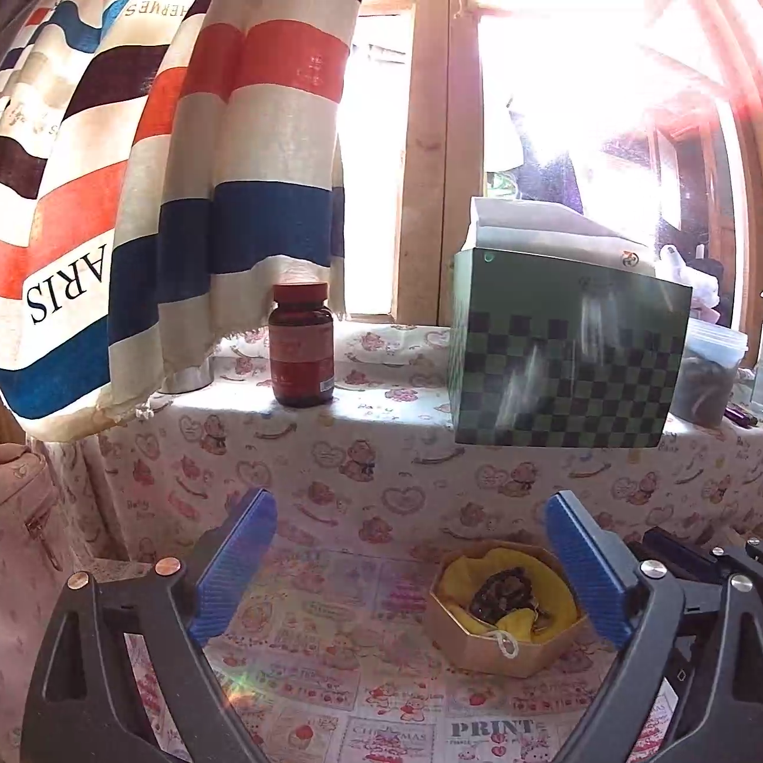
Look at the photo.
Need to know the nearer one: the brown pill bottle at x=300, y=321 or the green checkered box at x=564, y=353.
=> the green checkered box
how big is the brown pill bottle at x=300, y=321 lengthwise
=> 10.2 centimetres
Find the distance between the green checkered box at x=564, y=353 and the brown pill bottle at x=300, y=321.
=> 19.9 centimetres
